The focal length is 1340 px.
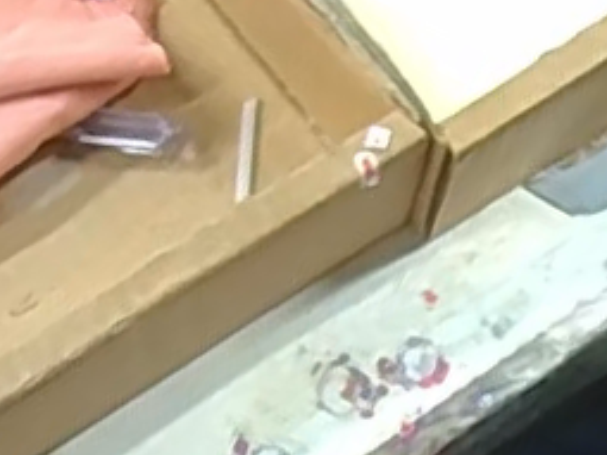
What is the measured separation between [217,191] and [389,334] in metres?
0.066

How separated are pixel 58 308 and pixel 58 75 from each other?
67mm

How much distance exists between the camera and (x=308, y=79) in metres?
0.413

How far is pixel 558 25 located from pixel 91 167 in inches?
6.39

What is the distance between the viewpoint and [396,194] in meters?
0.402

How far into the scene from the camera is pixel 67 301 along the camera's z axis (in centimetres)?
38.5

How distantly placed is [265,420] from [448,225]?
0.082 m

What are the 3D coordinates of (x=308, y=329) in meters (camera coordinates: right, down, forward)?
(0.001, 0.029, 0.388)

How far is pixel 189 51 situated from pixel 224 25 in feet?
0.048

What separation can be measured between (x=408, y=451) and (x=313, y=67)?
0.120m

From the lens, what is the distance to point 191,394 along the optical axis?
379 millimetres

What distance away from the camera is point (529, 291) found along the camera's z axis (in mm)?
398

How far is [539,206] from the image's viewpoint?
41.0 centimetres

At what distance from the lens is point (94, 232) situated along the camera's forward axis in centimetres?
39.4

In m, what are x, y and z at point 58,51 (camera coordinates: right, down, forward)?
(-0.071, -0.051, 0.384)

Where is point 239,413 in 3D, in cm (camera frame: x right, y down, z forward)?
(-1.8, 5.2, 37.7)

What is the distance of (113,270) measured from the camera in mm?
390

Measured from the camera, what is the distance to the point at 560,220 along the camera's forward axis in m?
0.409
